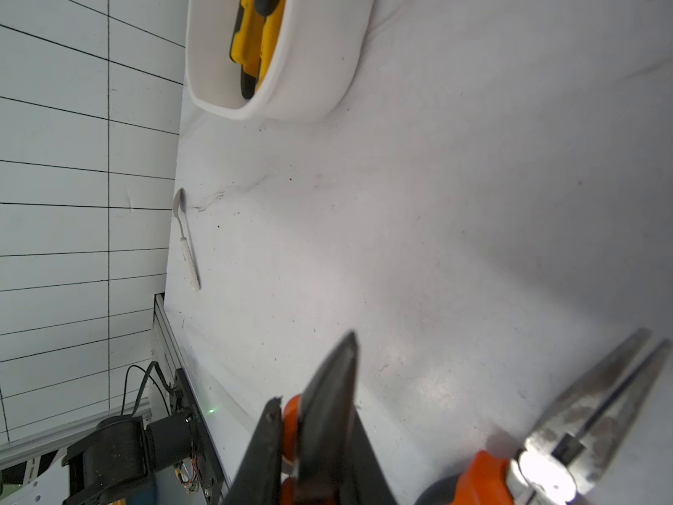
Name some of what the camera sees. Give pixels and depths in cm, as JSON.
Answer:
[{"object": "spoon", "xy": [188, 249], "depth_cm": 42.5}]

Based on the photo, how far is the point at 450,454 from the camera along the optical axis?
0.499 ft

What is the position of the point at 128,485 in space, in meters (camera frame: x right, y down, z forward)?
(-0.264, 0.276, 0.332)

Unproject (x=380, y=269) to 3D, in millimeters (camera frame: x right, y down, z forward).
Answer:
(26, 10, 179)

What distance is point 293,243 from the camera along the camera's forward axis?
0.793 ft

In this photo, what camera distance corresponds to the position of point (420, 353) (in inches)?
6.37

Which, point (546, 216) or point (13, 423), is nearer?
point (546, 216)

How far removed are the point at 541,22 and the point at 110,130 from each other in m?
0.579

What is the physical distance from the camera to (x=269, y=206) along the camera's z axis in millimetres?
268

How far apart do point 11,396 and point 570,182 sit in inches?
33.84

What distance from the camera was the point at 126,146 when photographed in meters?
0.469

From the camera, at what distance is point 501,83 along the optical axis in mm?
132

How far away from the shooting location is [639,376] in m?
0.100

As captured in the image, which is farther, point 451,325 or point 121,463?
point 121,463

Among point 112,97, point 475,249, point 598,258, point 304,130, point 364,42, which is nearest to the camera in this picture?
point 598,258

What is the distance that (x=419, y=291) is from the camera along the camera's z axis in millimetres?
161

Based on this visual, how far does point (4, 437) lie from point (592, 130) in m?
0.943

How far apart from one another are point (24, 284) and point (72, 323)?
0.111m
